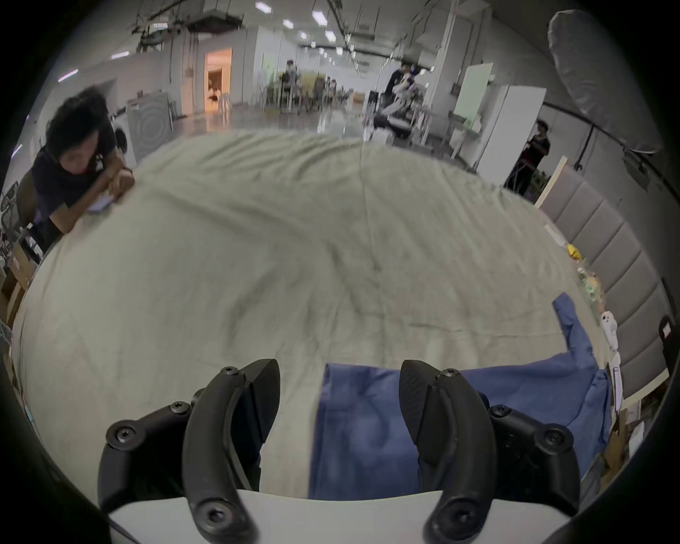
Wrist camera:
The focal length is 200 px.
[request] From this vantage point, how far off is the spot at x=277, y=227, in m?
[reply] 0.256 meters.
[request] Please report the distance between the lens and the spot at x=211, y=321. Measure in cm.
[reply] 16.2 centimeters.
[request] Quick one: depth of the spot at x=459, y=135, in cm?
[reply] 290.7 centimeters.
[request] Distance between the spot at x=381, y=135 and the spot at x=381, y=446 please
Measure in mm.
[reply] 3213 millimeters.
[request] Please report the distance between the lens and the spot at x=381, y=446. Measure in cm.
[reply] 11.7 centimeters.
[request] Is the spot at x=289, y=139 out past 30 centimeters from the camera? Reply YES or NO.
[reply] YES.
